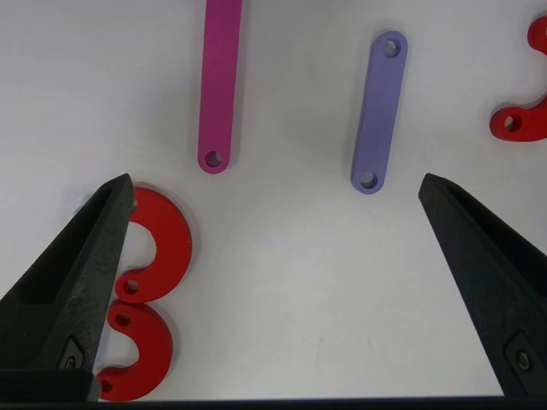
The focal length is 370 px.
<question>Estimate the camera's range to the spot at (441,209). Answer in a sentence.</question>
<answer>I'd say 111 mm.</answer>
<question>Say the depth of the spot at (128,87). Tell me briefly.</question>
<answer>Approximately 199 mm.</answer>
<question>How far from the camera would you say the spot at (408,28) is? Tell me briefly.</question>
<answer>204 mm from the camera.</answer>
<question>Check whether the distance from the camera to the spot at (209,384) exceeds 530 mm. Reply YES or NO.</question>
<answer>NO.</answer>
